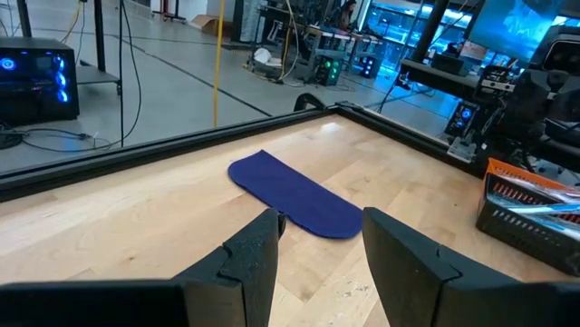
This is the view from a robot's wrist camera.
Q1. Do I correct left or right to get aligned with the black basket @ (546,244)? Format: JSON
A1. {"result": "right"}

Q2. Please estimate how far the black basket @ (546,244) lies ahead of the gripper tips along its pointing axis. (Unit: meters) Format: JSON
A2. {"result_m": 0.226}

